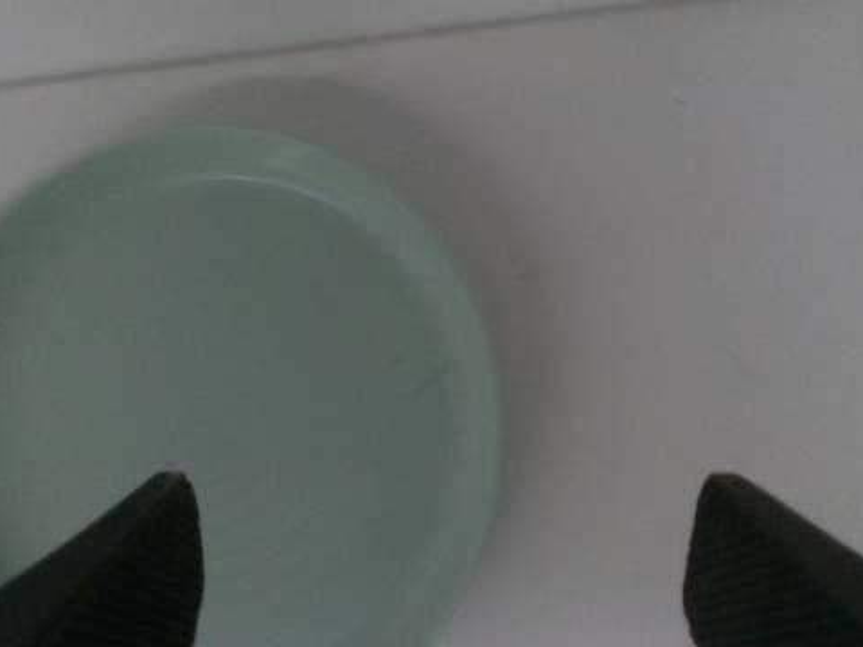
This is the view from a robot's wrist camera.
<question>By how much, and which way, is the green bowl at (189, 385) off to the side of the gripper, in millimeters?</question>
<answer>Maybe 73 millimeters to the left.</answer>
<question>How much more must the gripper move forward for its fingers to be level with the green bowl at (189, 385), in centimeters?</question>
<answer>Around 13.7 centimeters forward.</answer>
